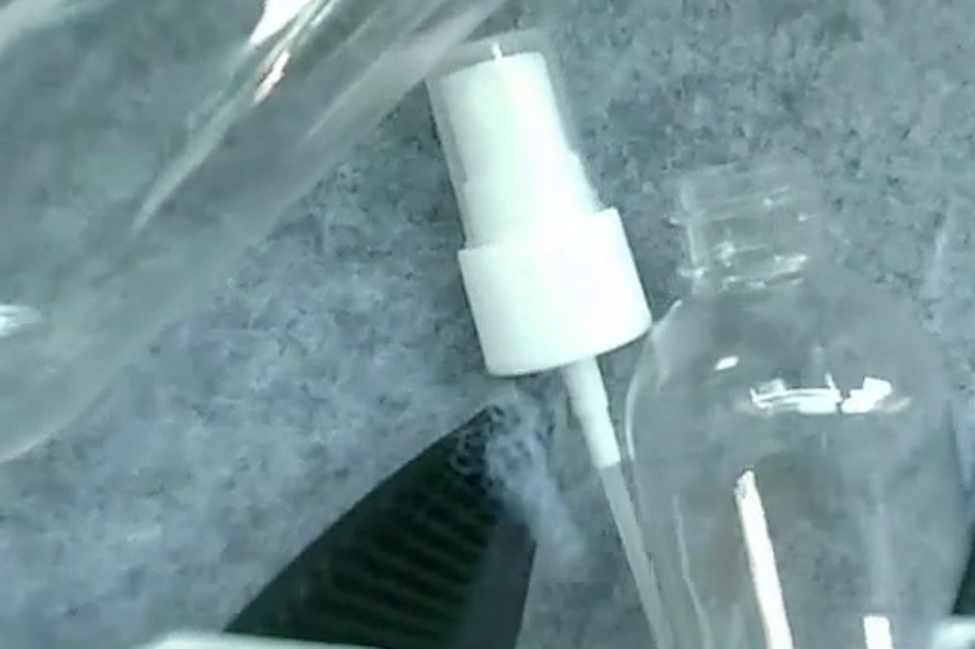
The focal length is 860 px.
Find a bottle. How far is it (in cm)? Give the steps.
Position in the image: (791, 448)
Endpoints: (632, 475), (950, 427)
Span in the image = √((950 - 632)² + (475 - 427)²) = 322 px
Real span ≈ 5.3 cm
Depth = focal length × real span / span in the image = 860 × 5.3 / 322 = 14.2 cm
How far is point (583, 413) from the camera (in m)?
0.112
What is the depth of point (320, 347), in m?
0.121
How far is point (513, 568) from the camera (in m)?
0.108
